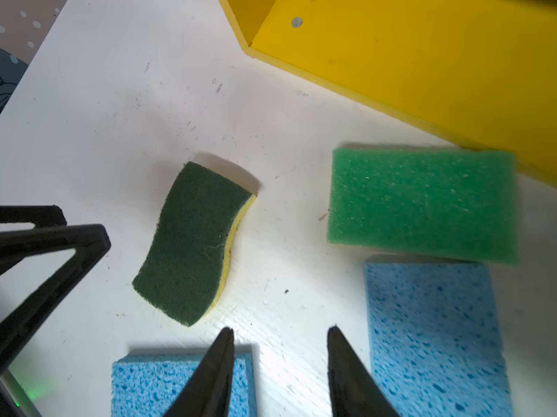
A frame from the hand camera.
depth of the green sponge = 157 mm
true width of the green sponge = 68 mm
